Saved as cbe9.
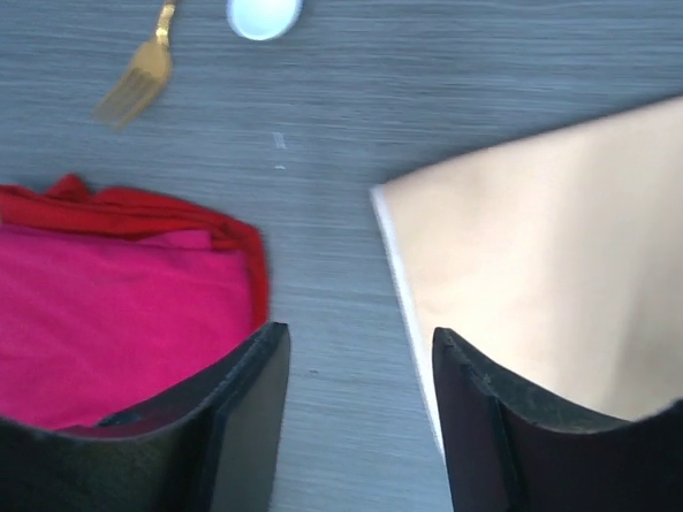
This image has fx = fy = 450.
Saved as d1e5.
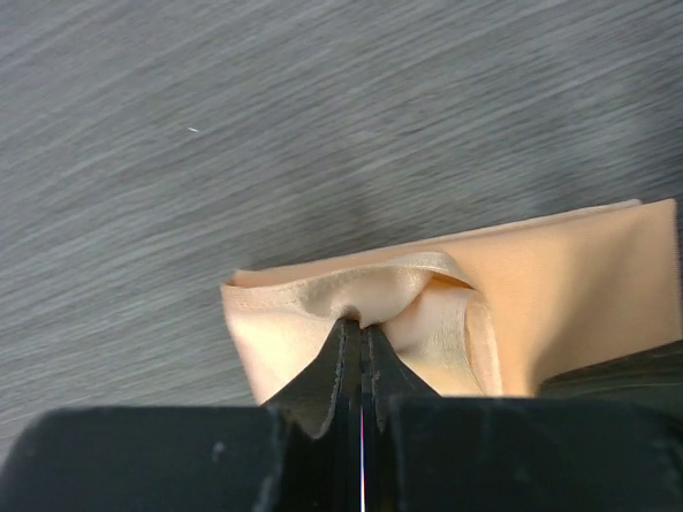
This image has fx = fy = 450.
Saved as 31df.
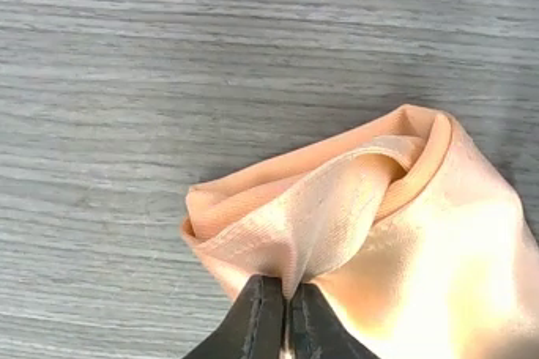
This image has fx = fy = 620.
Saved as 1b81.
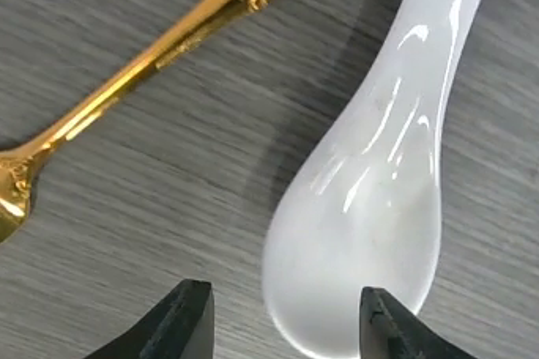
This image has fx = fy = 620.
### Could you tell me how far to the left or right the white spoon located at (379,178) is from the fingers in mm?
23 right

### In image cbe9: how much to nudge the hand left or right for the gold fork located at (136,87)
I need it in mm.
158 left

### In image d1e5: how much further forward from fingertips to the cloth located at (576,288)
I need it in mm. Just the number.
10

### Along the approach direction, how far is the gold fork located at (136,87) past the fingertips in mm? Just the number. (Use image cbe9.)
224

